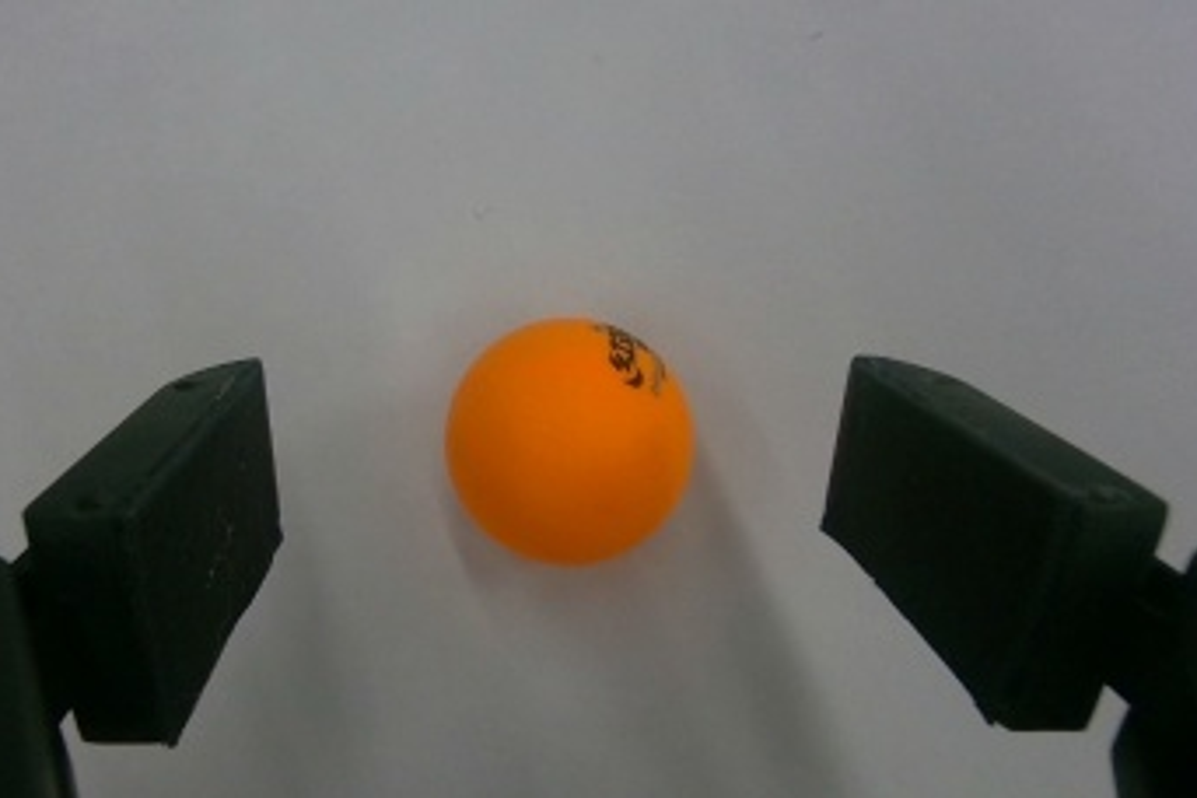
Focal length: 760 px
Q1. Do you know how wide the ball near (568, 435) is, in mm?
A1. 38 millimeters

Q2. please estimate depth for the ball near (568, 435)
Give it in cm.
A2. 10.9 centimeters

